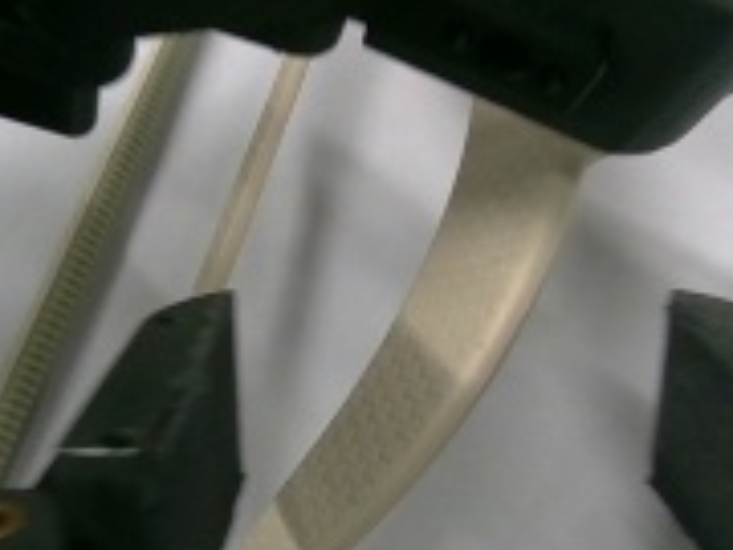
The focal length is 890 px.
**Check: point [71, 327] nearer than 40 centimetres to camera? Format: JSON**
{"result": true}

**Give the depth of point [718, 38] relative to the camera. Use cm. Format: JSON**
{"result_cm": 6.9}

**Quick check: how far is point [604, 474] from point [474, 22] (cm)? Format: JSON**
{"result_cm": 7.2}

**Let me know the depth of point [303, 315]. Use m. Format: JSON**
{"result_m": 0.159}

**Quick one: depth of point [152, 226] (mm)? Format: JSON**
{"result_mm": 192}

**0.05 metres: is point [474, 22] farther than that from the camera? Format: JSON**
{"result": true}

